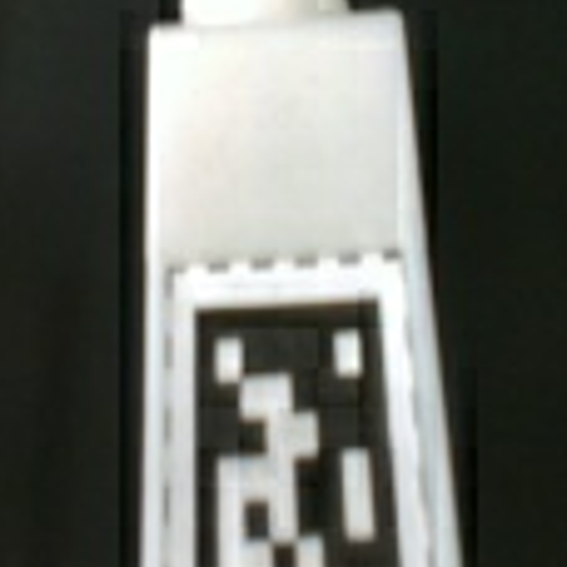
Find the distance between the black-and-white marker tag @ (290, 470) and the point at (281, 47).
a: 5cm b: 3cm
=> b
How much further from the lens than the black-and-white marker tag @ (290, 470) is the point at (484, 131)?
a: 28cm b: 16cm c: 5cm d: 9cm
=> c
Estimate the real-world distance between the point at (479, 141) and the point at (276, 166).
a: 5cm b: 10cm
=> a
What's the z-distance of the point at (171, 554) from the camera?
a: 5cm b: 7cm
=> b
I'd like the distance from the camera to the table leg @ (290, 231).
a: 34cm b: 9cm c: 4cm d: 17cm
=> b
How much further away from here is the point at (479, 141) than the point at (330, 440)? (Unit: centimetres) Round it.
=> 5cm
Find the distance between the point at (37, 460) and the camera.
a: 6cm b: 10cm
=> b
